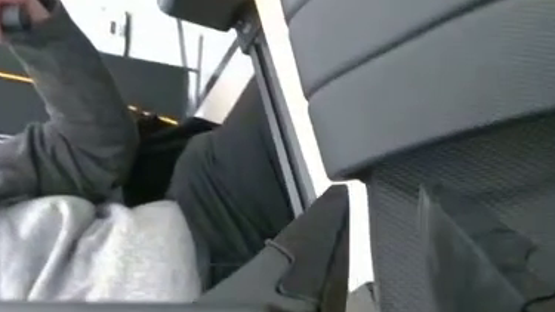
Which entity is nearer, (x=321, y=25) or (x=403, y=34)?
(x=403, y=34)

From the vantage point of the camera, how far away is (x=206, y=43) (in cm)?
252.1

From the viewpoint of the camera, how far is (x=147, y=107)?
249.2cm

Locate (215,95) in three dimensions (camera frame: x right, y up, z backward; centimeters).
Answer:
(-29.0, 29.3, -234.2)

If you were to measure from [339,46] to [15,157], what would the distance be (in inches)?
26.58

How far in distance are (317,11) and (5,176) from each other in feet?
2.07

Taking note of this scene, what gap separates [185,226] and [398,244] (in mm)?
517

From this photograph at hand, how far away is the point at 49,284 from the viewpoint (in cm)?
53.7

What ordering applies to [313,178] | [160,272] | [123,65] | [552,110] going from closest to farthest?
1. [552,110]
2. [313,178]
3. [160,272]
4. [123,65]

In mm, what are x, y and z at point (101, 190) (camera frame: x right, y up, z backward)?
(-261, -49, -762)

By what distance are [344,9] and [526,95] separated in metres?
0.05

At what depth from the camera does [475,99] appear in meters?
0.09

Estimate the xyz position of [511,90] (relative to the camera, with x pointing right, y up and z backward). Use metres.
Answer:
(0.046, 0.013, -0.088)

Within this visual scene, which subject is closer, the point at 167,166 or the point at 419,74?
the point at 419,74

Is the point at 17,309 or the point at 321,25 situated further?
the point at 321,25

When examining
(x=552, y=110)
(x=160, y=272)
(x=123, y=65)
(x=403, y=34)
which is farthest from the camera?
(x=123, y=65)

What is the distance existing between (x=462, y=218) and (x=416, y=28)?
0.04 metres

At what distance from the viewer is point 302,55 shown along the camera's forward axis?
135 millimetres

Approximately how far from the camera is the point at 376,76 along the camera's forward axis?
0.11 meters

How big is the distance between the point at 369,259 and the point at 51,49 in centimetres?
59.9

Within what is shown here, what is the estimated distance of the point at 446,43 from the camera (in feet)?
0.32

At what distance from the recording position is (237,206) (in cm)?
64.2

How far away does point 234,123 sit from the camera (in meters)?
0.68
